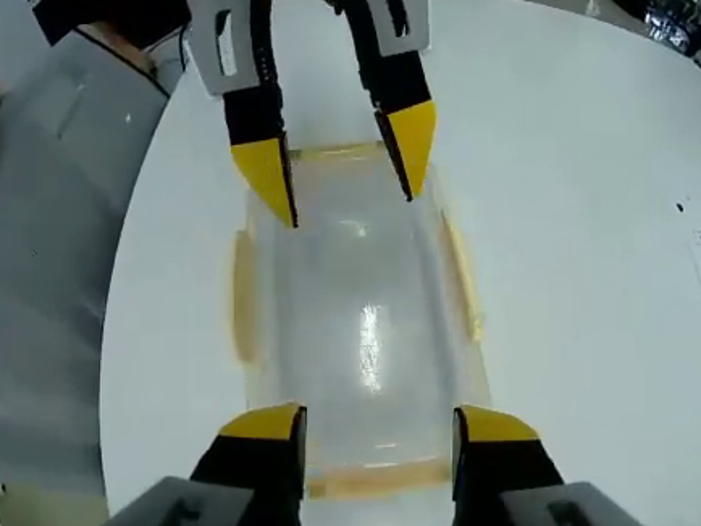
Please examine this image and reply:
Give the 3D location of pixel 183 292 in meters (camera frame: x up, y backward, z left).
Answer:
(-0.024, -0.241, 0.129)

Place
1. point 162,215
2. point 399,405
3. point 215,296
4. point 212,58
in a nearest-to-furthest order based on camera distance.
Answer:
point 212,58
point 399,405
point 215,296
point 162,215

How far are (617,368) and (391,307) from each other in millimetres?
186

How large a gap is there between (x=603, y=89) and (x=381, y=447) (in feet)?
1.640

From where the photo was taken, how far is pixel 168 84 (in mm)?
638

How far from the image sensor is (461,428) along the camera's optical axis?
0.323 ft

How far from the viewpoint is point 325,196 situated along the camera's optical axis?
0.268 m

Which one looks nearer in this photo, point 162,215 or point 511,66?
point 162,215

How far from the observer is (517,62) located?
1.130ft

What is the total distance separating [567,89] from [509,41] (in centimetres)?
11.9

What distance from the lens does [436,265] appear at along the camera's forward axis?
23.8 cm

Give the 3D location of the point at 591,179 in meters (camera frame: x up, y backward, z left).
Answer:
(0.079, -0.263, -0.234)

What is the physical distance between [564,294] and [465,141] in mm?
162

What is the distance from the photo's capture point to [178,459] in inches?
7.46

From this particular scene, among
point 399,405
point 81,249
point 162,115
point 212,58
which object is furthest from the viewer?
point 162,115

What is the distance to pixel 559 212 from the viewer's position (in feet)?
0.822

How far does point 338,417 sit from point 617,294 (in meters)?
0.237

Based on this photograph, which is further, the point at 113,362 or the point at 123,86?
the point at 123,86

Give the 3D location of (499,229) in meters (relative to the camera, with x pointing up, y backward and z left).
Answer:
(0.025, -0.247, -0.116)

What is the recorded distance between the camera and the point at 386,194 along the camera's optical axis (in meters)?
0.266

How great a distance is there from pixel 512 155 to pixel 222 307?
27.9cm

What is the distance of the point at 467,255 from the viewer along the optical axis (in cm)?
24.0

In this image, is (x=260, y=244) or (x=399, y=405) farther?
(x=260, y=244)
